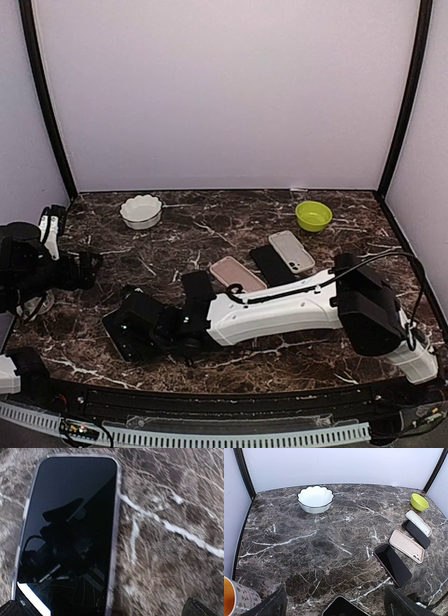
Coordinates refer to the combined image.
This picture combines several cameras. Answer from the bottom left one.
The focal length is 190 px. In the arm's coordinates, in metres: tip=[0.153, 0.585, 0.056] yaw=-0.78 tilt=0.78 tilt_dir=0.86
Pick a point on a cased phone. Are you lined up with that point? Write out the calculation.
Cased phone: pixel (67, 549)
Going straight down, the gripper lands at: (105, 606)
Offset right in the picture ≈ -0.028 m
Offset up in the picture ≈ 0.040 m
Picture right, in the arm's axes = (cos(yaw), sin(yaw)) = (cos(-0.78), sin(-0.78)) = (0.711, -0.703)
Picture up, in the arm's axes = (-sin(yaw), cos(yaw)) = (0.703, 0.711)
Move = offset right * picture right + offset up * picture up = -0.028 * (0.711, -0.703) + 0.040 * (0.703, 0.711) = (0.008, 0.048) m
Target = tip + move = (0.153, 0.585) + (0.008, 0.048) = (0.161, 0.633) m
Distance to move = sqrt(0.008^2 + 0.048^2) = 0.049 m
Lined up (within 0.02 m)? 0.049 >= 0.02, so no
